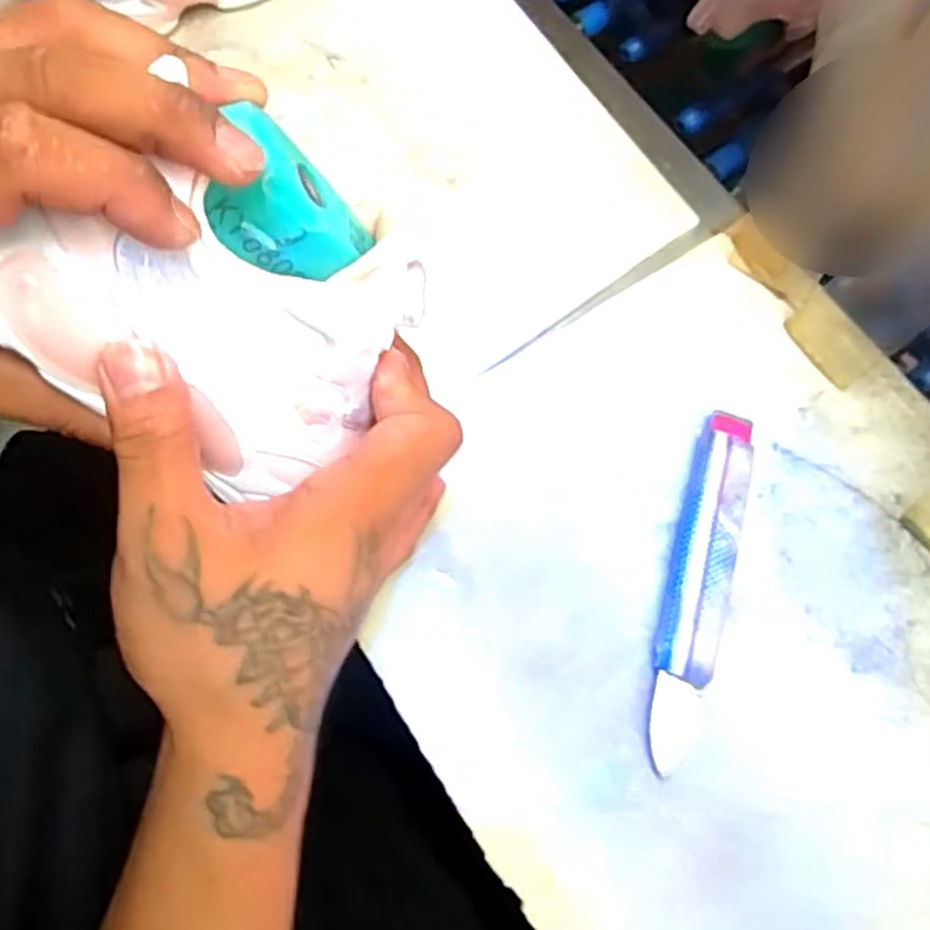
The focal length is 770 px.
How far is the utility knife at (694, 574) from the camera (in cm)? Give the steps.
Opposite edges: (730, 414), (662, 779)
True size across the line of sight ≈ 16.9 cm
Size in pixels = √((730 - 662)² + (779 - 414)²) = 371 px
Depth = focal length × true size / size in pixels = 770 × 16.9 / 371 = 35.1 cm
